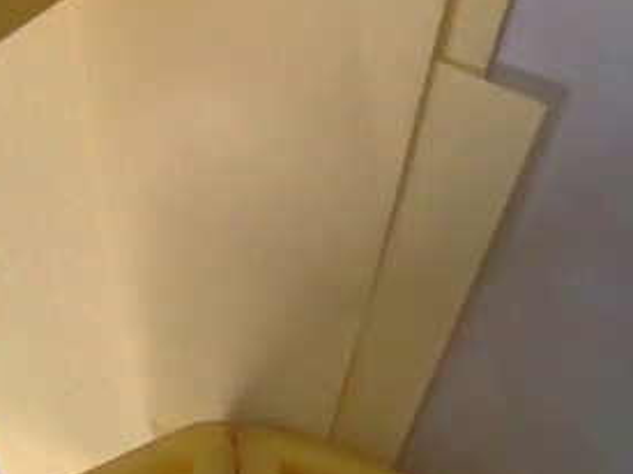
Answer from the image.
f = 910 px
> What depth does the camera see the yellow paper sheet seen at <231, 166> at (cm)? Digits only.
8.4
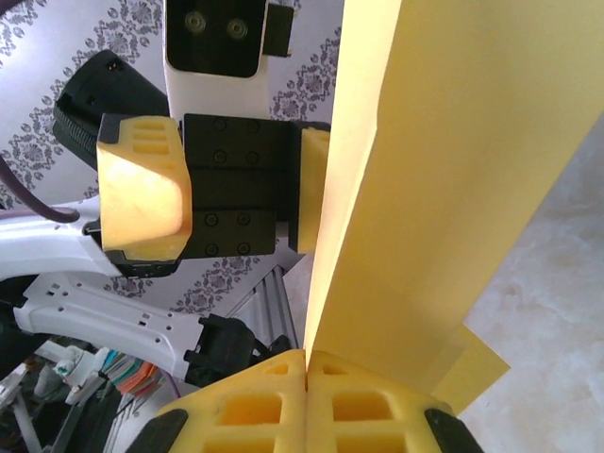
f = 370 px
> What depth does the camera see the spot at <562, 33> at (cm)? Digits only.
6.4
